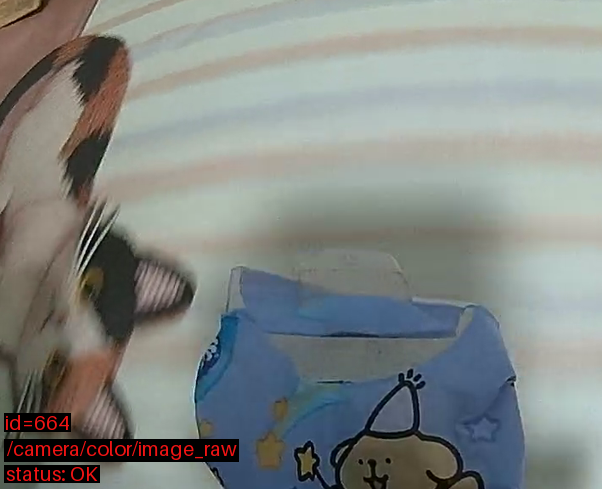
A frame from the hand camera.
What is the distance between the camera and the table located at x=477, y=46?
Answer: approx. 23 centimeters
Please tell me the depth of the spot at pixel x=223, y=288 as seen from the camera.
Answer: approx. 22 centimeters
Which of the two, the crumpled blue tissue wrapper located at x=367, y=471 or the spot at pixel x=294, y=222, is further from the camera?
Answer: the spot at pixel x=294, y=222
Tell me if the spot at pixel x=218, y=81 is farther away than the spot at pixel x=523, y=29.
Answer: yes
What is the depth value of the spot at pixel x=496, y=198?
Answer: approx. 20 centimeters
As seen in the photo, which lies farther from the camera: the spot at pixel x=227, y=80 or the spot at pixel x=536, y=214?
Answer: the spot at pixel x=227, y=80
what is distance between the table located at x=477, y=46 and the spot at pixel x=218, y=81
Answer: approx. 13 centimeters
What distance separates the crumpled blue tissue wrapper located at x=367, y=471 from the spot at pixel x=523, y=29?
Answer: approx. 22 centimeters
